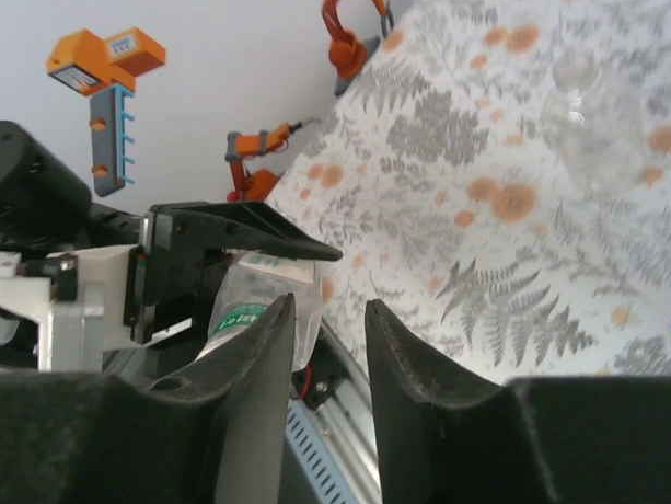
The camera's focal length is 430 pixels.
Query: What is the distance between the camera and point column 143, row 98 in metres? Format: JSON
Result: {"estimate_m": 0.617}
Query: Give me the depth of point column 68, row 343. Use metres. Format: JSON
Result: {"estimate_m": 0.198}
Query: is point column 353, row 426 nearer to camera compared to point column 589, row 227
Format: JSON
Result: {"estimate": false}
Query: Depth difference? point column 389, row 229 vs. point column 658, row 69. Use metres. Format: JSON
Result: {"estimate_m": 0.138}
Query: How far is point column 143, row 98 located from point column 353, row 426 in metres? Format: JSON
Result: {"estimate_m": 0.531}
Query: What is the direct line distance between point column 389, row 229 and point column 658, row 69 in metres? Format: JSON
Result: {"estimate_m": 0.318}
